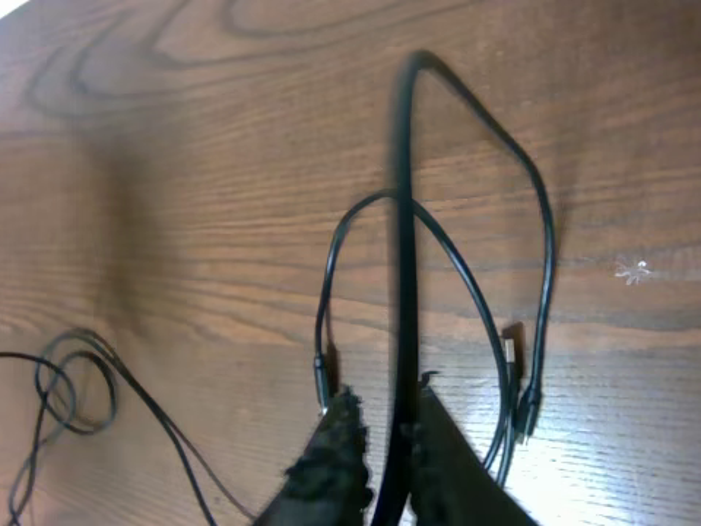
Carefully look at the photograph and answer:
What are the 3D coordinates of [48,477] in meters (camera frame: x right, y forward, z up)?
(-0.323, 0.518, -0.230)

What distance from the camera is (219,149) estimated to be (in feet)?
1.20

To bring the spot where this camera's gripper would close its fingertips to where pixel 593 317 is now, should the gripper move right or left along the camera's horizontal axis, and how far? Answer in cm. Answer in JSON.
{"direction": "right", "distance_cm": 12.0}

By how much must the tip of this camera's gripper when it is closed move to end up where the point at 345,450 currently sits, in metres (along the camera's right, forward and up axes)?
(-0.004, -0.019, 0.004)

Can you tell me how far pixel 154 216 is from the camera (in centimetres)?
41.1

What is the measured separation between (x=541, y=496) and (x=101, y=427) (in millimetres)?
405

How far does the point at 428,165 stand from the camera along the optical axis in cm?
27.8

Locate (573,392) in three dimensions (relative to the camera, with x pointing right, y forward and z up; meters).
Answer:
(0.116, 0.241, -0.067)

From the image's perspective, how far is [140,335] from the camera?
16.79 inches

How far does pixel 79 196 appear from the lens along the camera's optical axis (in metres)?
0.47

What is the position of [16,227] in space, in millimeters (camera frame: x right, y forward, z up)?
(-367, 533, 40)

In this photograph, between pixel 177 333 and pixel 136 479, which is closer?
pixel 177 333

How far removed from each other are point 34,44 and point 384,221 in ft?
1.49

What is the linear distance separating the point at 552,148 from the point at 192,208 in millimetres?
273

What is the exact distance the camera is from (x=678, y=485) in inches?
8.57

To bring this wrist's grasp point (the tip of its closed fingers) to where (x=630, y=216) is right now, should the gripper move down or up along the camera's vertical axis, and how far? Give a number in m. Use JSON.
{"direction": "up", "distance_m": 0.057}

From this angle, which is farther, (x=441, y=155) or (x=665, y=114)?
(x=441, y=155)

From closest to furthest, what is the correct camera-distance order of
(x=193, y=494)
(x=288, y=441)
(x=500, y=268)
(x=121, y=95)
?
(x=500, y=268)
(x=288, y=441)
(x=193, y=494)
(x=121, y=95)

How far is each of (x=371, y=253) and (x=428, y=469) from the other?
0.24 metres

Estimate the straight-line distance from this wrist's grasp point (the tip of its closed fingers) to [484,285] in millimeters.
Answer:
185

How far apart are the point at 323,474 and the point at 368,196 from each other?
0.24 meters

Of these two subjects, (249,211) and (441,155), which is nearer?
(441,155)

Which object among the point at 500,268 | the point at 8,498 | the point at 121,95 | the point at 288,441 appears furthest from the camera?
the point at 8,498

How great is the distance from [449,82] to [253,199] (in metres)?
0.16

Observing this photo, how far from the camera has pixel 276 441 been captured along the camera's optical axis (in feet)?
1.14

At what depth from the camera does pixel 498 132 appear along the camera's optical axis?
10.07 inches

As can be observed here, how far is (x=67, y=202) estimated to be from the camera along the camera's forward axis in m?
0.48
